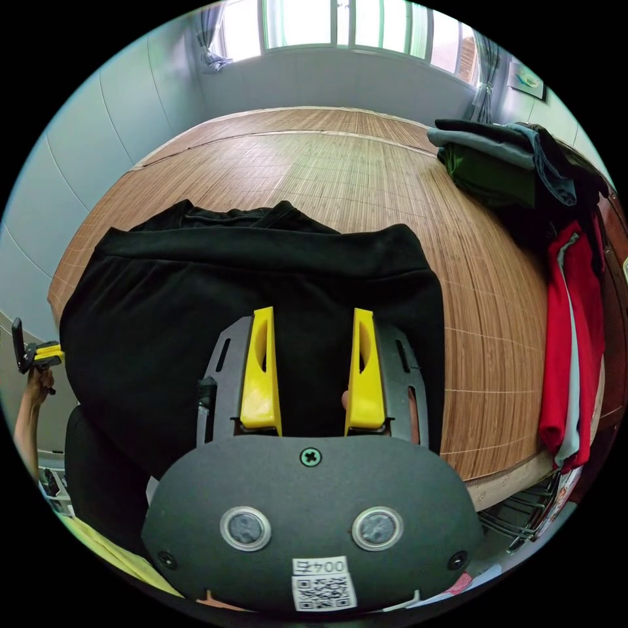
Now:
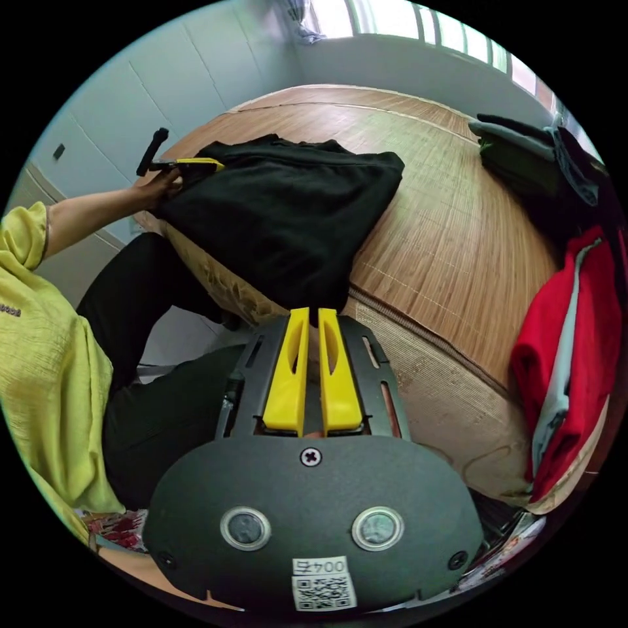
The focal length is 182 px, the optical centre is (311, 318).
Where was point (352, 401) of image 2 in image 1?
moved
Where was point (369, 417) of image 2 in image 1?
on the gripper
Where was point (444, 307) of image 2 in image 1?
[496, 444]
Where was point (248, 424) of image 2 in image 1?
on the gripper
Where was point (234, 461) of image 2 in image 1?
on the gripper
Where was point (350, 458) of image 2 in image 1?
on the gripper
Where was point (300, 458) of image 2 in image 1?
on the gripper
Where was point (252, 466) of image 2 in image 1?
on the gripper
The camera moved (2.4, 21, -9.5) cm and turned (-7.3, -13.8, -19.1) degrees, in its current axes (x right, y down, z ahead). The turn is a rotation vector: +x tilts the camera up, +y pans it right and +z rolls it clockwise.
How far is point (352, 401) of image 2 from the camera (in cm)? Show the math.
Match in image 1: it moved, so can't triangulate
Estimated depth ≈ 6.7 cm
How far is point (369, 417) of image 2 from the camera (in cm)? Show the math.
Match in image 1: it moves with the camera, so can't triangulate
Estimated depth ≈ 6.1 cm
